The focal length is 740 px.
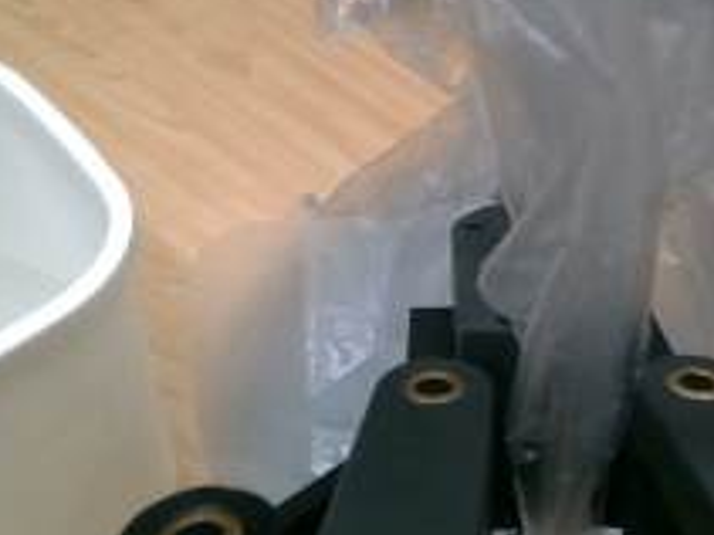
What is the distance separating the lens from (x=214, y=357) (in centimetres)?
35.4

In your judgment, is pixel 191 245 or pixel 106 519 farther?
pixel 191 245

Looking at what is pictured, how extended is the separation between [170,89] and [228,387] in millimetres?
227

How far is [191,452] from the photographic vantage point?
328 millimetres

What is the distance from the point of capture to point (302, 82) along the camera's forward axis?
19.45 inches

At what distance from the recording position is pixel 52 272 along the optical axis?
286 millimetres

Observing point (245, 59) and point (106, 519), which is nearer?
point (106, 519)

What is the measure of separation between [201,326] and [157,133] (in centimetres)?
14.9

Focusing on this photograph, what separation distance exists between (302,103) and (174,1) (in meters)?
0.150

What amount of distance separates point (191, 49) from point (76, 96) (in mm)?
83

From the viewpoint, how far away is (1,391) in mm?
182

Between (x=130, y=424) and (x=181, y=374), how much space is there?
11.2 cm

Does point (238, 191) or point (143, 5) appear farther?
point (143, 5)

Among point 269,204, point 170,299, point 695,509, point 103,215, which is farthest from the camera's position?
point 269,204

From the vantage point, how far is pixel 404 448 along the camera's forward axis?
0.208 ft

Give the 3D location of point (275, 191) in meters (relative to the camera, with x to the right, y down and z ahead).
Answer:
(-0.045, -0.044, 0.428)

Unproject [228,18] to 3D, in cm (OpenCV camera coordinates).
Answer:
(-9.2, -18.1, 54.2)

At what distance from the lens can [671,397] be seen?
6.7 centimetres

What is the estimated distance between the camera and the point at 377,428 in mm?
66

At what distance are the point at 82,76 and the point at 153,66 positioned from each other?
0.142 feet

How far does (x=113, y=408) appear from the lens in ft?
0.738

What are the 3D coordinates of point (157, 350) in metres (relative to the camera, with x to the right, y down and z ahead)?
(-0.091, 0.038, 0.360)

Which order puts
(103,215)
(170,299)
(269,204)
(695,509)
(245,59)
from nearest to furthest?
(695,509) → (103,215) → (170,299) → (269,204) → (245,59)
